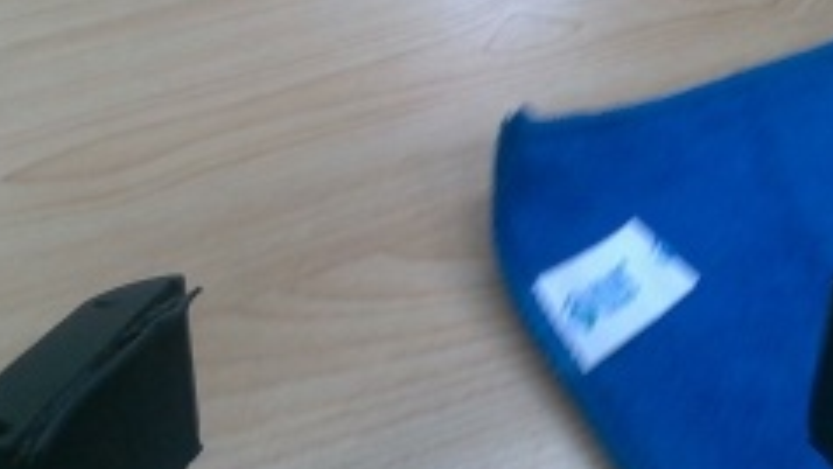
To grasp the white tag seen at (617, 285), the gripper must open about 22 millimetres.
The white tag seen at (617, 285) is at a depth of 167 millimetres.
